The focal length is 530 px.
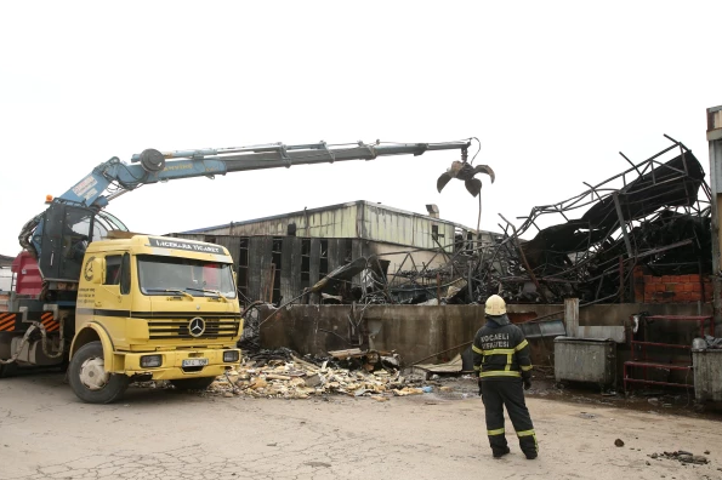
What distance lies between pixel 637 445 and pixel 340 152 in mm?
10391

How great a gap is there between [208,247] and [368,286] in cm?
775

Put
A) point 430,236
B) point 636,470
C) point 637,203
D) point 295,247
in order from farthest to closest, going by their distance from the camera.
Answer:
point 430,236 → point 295,247 → point 637,203 → point 636,470

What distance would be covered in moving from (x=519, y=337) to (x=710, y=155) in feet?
23.3

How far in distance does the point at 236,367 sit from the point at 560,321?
7.33 metres

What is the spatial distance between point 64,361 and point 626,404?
1077 centimetres

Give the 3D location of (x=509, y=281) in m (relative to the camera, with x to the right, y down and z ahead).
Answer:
(3.70, 1.05, 13.15)

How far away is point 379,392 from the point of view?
10428 millimetres

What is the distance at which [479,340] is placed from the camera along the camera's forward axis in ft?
18.9

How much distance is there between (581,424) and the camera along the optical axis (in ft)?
23.9

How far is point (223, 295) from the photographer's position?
31.3 ft

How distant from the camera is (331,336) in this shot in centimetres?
1441

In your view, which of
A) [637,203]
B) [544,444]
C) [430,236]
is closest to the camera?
[544,444]

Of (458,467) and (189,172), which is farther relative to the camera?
(189,172)

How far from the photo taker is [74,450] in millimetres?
5878

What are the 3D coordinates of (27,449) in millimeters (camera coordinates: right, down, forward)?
(-3697, 2321, 5907)

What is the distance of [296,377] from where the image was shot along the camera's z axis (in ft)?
37.1

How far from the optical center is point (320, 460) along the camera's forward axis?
5464mm

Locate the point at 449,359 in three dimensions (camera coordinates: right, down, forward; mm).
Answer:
(2115, 2854, 12554)

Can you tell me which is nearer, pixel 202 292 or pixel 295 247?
pixel 202 292

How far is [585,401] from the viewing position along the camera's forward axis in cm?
930

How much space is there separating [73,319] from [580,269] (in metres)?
10.9
